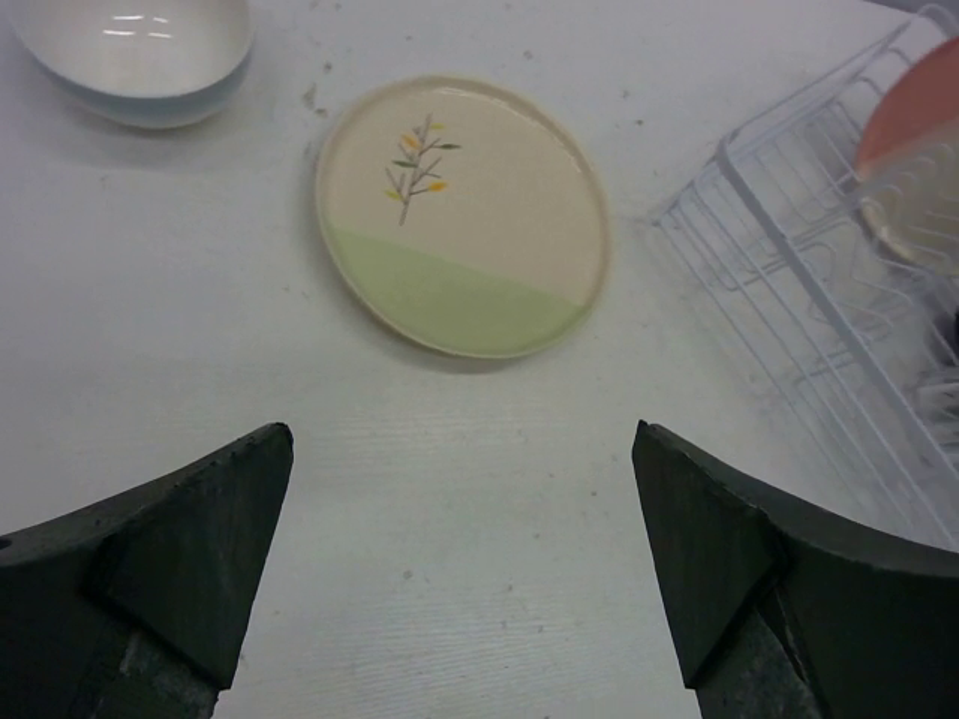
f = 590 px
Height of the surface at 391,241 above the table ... 17 millimetres
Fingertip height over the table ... 218 millimetres
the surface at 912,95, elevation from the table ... 85 millimetres
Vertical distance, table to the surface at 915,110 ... 80 millimetres
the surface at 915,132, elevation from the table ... 72 millimetres
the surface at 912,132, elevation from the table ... 70 millimetres
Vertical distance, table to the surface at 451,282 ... 16 millimetres
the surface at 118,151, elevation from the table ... 0 millimetres
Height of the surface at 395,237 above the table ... 17 millimetres
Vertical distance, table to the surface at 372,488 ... 0 millimetres
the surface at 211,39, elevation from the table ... 30 millimetres
